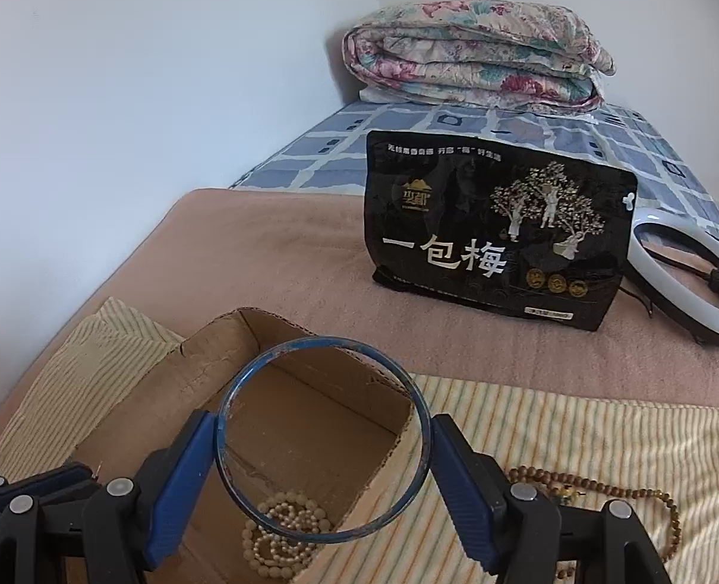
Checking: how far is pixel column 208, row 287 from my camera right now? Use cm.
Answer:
39.9 cm
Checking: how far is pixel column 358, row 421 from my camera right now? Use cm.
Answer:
25.2 cm
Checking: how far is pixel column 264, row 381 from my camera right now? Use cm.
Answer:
28.5 cm
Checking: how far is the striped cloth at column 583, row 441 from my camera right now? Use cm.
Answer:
21.6 cm
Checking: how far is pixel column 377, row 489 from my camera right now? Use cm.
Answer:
17.8 cm
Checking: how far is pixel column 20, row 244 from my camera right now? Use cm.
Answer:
31.8 cm
